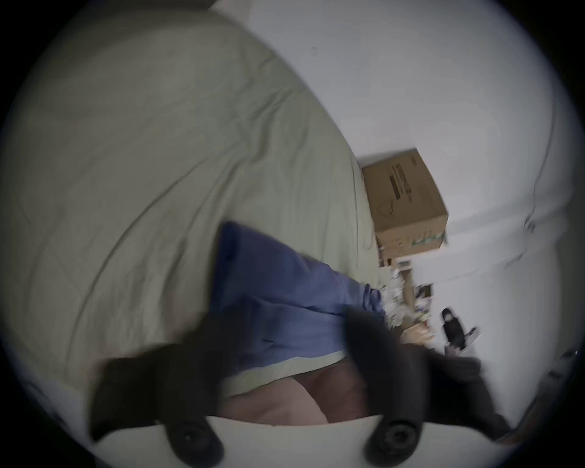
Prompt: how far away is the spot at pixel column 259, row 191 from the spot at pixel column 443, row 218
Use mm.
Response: 1087 mm

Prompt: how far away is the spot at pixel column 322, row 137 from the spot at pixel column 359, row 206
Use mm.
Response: 365 mm

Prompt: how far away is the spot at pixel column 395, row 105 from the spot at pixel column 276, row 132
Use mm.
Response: 1029 mm

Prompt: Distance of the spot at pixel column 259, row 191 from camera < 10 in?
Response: Yes

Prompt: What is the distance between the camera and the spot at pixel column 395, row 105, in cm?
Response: 75.3 cm

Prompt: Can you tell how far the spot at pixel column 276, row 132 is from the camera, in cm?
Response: 27.5 cm

